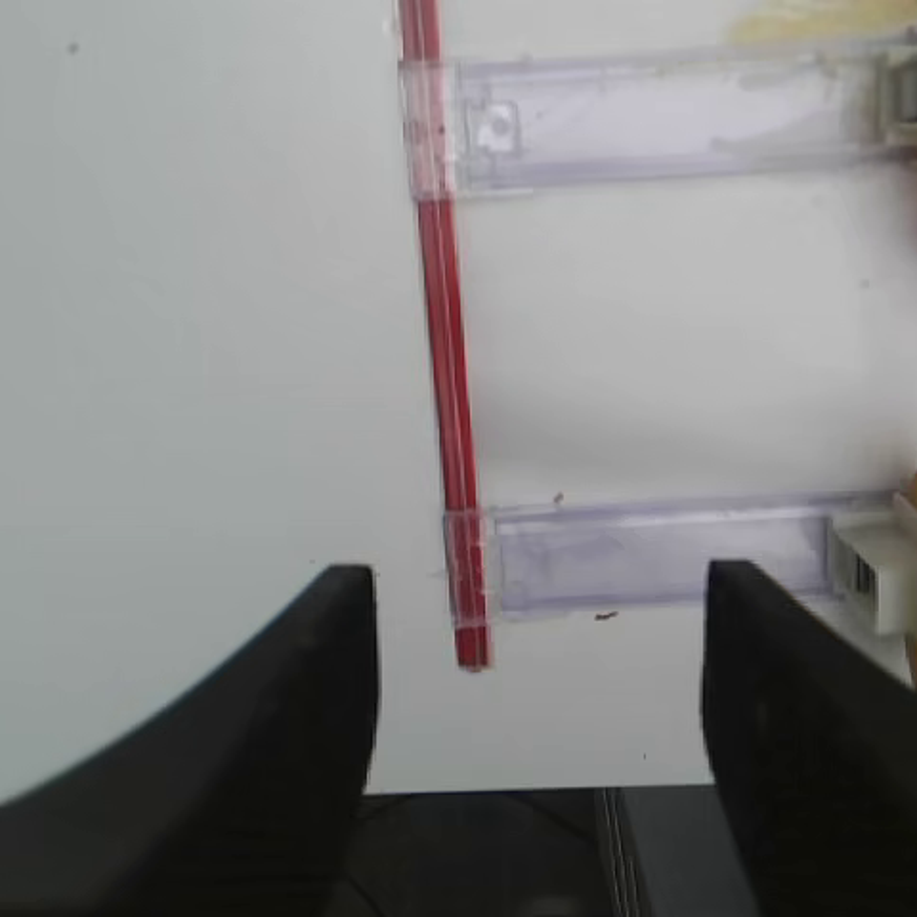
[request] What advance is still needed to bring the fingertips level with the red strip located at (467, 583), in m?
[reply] 0.160 m
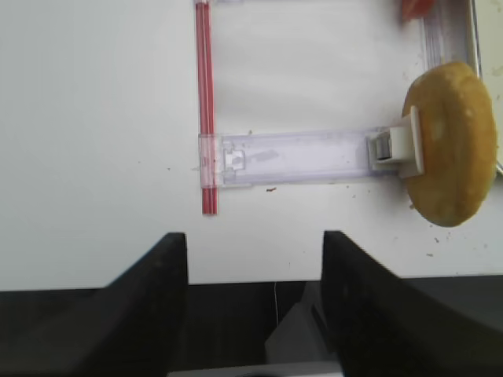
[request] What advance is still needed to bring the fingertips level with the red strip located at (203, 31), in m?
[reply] 0.200 m
